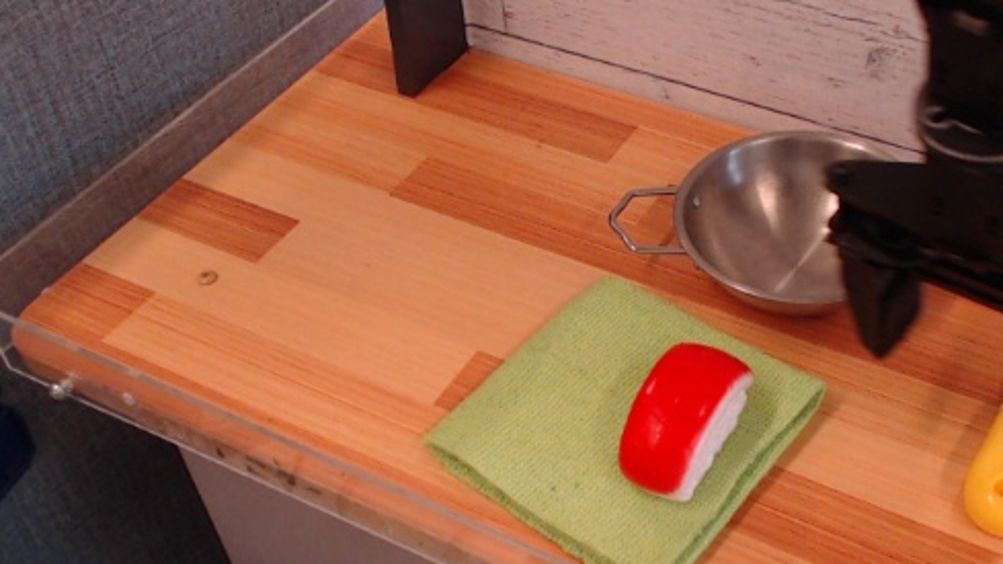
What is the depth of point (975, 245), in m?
0.34
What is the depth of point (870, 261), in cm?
37.5
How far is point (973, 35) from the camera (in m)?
0.29
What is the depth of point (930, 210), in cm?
34.6
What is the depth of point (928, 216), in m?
0.35
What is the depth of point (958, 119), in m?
0.32
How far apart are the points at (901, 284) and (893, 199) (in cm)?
4.1
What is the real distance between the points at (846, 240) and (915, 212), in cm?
2.6
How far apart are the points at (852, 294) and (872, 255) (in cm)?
2.1
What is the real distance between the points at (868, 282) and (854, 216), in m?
0.02
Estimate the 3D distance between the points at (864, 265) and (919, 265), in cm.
1.7
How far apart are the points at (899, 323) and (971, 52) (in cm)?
13.1
